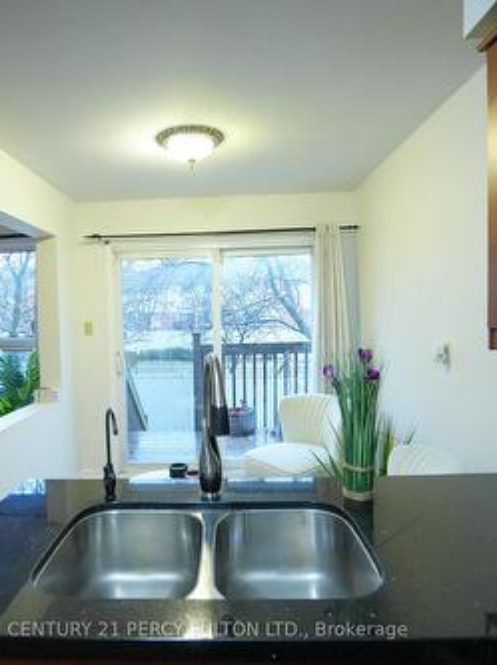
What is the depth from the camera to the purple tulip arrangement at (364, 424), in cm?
126.1
